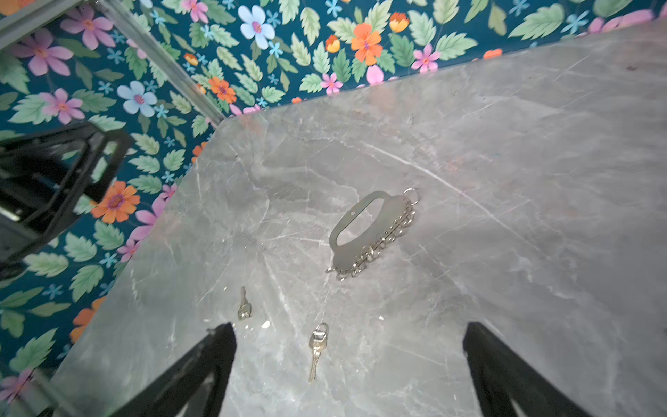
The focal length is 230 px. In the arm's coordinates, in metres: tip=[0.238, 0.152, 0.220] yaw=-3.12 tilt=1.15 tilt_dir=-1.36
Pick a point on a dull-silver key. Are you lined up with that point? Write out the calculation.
Dull-silver key: at (320, 335)
Spot straight below the gripper: (427, 368)
Error right in the picture ~ -0.128 m
Error up in the picture ~ 0.038 m
Picture right, in the arm's axes = (cos(yaw), sin(yaw)) = (cos(-3.12), sin(-3.12)) = (-1.000, -0.022)
Picture up, in the arm's axes = (-sin(yaw), cos(yaw)) = (0.022, -1.000)
Move = error right * picture right + error up * picture up = -0.128 * (-1.000, -0.022) + 0.038 * (0.022, -1.000) = (0.129, -0.035) m
Target = tip + move = (0.238, 0.152) + (0.129, -0.035) = (0.367, 0.117) m
Distance to move = sqrt(0.129**2 + (-0.035)**2) = 0.134 m
Lined up (within 0.02 m)? 0.134 >= 0.02, so no
